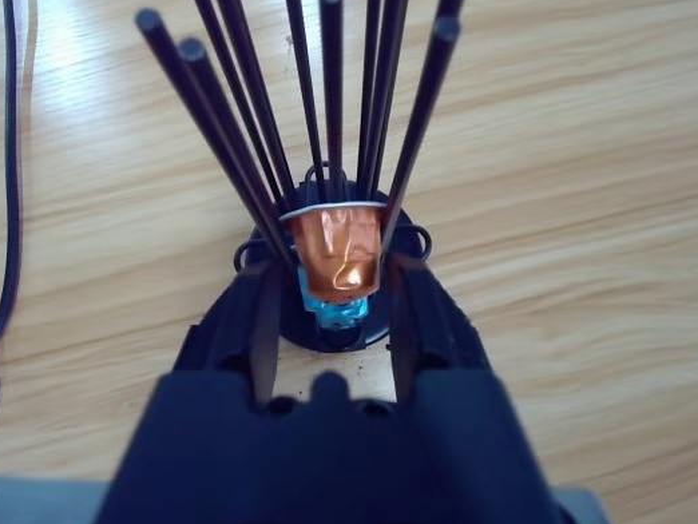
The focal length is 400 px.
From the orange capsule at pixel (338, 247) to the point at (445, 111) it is 21.5 centimeters.
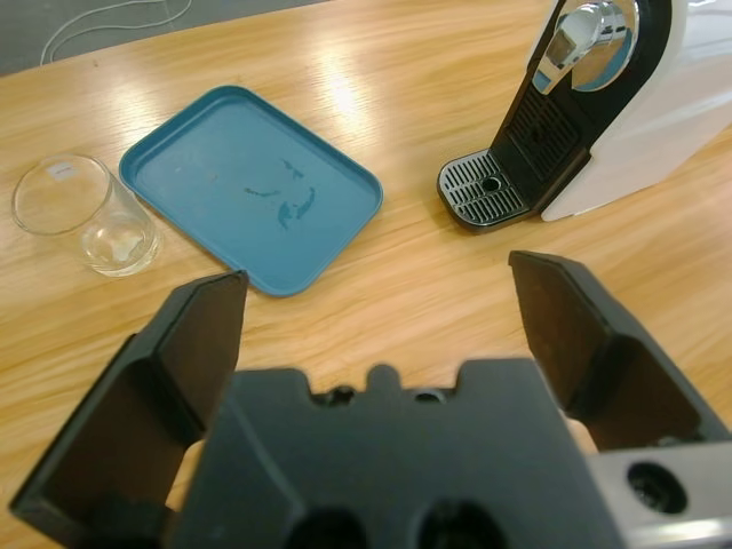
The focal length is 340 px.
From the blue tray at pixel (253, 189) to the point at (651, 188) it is 45.7 centimeters.
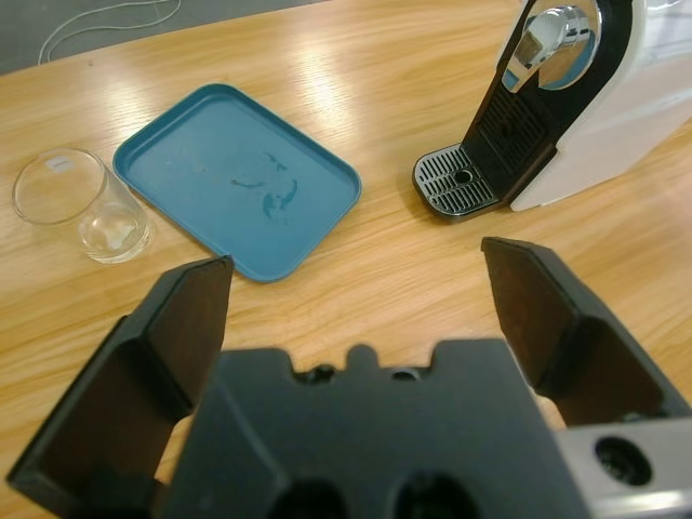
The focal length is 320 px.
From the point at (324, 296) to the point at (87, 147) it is 31.9 centimeters.
